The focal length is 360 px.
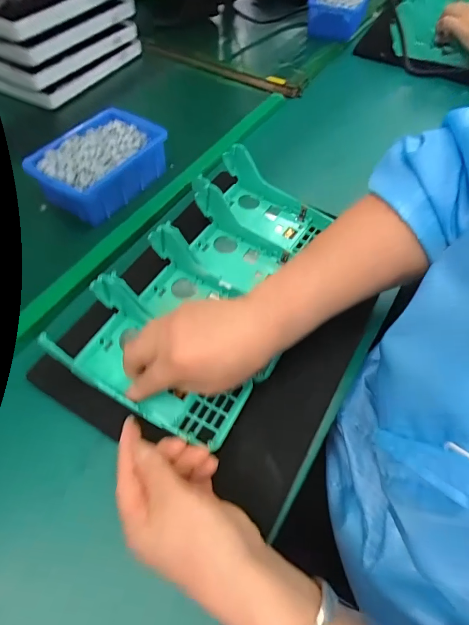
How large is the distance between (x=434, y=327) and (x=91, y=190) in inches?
14.04

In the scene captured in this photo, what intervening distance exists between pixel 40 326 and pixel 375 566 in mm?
383

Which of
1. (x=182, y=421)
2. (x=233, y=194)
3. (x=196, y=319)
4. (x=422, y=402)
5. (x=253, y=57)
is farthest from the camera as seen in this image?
(x=253, y=57)

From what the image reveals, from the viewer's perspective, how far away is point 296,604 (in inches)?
8.21

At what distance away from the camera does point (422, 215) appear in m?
0.264

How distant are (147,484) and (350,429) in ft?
0.648

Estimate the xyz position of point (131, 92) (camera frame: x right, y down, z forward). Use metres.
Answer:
(-0.189, -0.404, 0.666)

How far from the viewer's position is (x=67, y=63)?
554mm

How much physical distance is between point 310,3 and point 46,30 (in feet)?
1.616

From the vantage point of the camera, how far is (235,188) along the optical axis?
1.540 feet

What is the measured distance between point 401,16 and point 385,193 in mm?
648

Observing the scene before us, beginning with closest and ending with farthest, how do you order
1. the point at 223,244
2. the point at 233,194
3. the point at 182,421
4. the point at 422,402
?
the point at 422,402, the point at 182,421, the point at 223,244, the point at 233,194

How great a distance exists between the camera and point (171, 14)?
2.392 ft

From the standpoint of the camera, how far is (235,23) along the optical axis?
71.9 cm

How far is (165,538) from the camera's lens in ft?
0.706

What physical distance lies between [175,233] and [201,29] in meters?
0.616

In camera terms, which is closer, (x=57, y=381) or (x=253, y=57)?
(x=57, y=381)

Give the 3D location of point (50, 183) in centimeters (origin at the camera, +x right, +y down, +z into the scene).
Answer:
(-19.8, -13.8, 39.0)

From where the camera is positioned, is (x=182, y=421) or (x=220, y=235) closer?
(x=182, y=421)

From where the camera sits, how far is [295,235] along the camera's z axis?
42.8 centimetres

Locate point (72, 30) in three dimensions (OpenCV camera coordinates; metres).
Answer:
(-0.235, -0.409, 0.527)

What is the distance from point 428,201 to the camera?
26.4 centimetres
